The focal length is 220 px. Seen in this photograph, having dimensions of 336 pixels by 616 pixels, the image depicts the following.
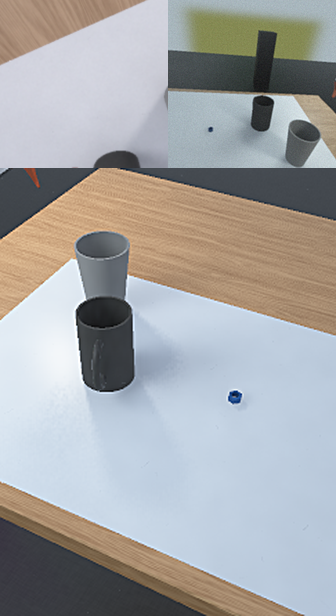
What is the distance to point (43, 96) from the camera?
0.264 metres

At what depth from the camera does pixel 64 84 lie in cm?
25.6

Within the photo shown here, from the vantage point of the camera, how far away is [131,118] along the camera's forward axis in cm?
28.3

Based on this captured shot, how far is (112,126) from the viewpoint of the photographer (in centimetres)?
28.9

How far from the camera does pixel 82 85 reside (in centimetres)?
25.7
